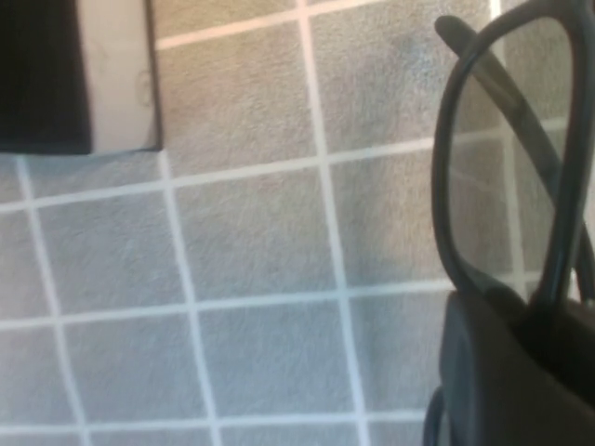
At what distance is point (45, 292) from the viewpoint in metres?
0.189

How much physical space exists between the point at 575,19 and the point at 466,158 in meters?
0.040

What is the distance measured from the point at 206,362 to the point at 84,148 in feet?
0.261

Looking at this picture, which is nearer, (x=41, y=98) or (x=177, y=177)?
(x=41, y=98)

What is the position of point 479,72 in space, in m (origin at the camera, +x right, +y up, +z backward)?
(0.047, 0.042, -0.145)

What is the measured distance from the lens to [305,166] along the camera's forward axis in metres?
0.161

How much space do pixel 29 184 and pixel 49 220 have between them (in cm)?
1.3

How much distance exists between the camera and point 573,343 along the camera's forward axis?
0.100 m

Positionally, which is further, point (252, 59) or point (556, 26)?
point (252, 59)

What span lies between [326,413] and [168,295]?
0.061 m

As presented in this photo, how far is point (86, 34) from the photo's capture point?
0.433 ft

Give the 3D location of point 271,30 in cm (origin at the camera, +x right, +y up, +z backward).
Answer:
(-0.7, 5.6, -15.6)

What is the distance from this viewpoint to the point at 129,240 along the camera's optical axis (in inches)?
7.01

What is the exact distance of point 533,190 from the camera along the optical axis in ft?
0.484

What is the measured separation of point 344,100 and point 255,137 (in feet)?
0.090

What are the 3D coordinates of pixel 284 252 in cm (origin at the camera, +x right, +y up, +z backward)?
(-0.3, -0.5, -16.7)

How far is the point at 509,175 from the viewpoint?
0.148m

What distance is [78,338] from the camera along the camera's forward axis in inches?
7.45

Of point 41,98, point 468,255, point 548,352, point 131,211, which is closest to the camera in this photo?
point 548,352

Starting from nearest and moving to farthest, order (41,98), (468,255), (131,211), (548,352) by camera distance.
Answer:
(548,352), (41,98), (468,255), (131,211)

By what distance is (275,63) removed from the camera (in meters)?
0.157

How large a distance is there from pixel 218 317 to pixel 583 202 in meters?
0.107

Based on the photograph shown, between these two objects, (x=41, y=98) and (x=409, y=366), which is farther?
(x=409, y=366)
